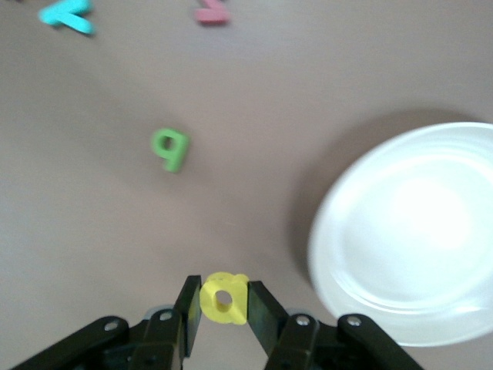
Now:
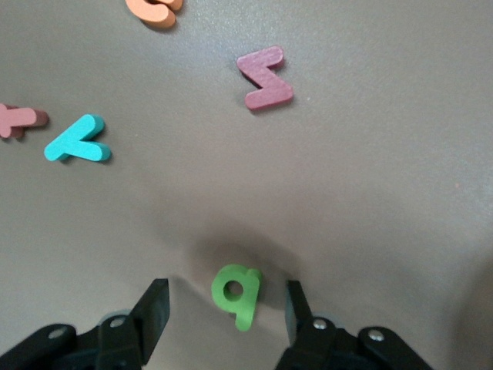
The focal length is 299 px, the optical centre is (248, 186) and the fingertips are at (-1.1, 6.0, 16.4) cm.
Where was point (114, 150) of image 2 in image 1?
[97, 28]
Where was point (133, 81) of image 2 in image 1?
out of view
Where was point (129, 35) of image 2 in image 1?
out of view
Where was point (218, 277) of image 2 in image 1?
[158, 133]
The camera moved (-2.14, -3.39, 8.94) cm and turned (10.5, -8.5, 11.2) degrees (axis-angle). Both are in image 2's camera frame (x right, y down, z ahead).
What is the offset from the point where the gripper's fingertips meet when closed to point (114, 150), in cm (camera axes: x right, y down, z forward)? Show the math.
In image 1: (97, 28)
Lens distortion: small
With the camera's turn undone = (97, 28) rotated by (-10.5, 8.5, -11.2) degrees = (138, 123)
Parallax in y = 123 - 150 = -27 px
Pixels from centre = 123 - 186 = -63 px
Depth = (focal length * move down - pixels from centre * move ahead) / parallax = (299 * (-3.39) - (-63) * 8.94) / (-27) = (-1013.61 - (-563.22)) / (-27) = -450.39 / (-27) = 16.7 cm
Right of the camera = (x - centre x) * depth / focal length = (114 - 248) * 16.7 / 299 = -7.5 cm
Down from the camera = (y - centre y) * depth / focal length = (150 - 186) * 16.7 / 299 = -2.0 cm
From the fingertips = (right, down, depth) - fingertips = (-7.5, -2.0, 16.7) - (-1.1, 6.0, 16.4) = (-6.4, -8.0, 0.3) cm
Between the fingers? no
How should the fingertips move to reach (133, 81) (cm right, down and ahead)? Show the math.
In image 1: out of view, so can't triangulate
Depth by eye ~ 15.1 cm
Right of the camera = (x - centre x) * depth / focal length = (133 - 248) * 15.1 / 299 = -5.8 cm
Down from the camera = (y - centre y) * depth / focal length = (81 - 186) * 15.1 / 299 = -5.3 cm
From the fingertips = (right, down, depth) - fingertips = (-5.8, -5.3, 15.1) - (-1.1, 6.0, 16.4) = (-4.7, -11.3, -1.3) cm
Between the fingers? no
